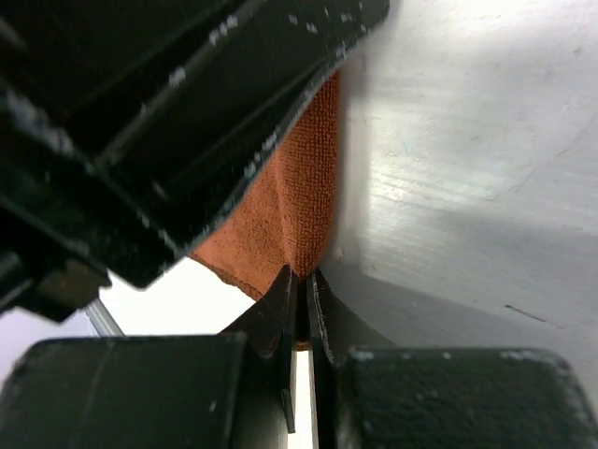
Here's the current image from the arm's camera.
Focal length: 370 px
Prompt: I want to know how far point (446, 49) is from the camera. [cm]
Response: 9.0

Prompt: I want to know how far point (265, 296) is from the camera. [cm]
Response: 10.8

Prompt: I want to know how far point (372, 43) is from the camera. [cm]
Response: 10.5

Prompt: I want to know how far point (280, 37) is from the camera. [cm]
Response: 7.0

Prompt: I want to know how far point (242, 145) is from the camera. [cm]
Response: 6.9

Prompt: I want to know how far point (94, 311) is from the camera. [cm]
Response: 66.0

